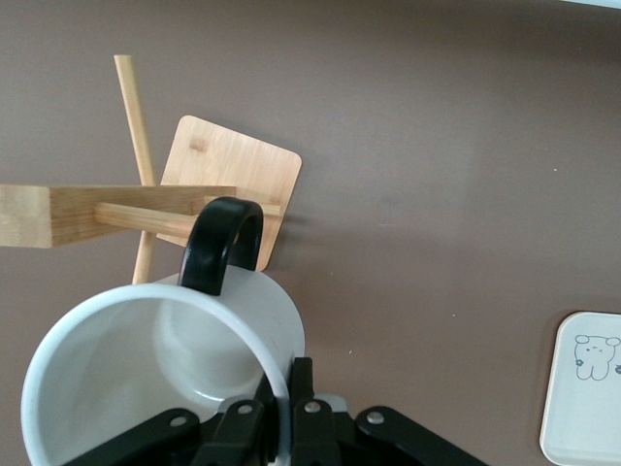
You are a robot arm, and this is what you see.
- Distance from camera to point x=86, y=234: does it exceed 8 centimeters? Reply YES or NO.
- YES
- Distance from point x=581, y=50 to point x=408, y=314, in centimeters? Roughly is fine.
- Best guess: 39 centimeters.
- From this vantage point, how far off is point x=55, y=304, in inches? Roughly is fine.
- 20 inches or so.
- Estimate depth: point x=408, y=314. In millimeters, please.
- Point x=408, y=314 sits about 502 millimeters away.
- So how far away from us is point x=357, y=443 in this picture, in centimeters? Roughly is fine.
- It's roughly 11 centimeters from the lens.
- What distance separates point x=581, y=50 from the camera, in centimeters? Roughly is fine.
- 46 centimeters, roughly.
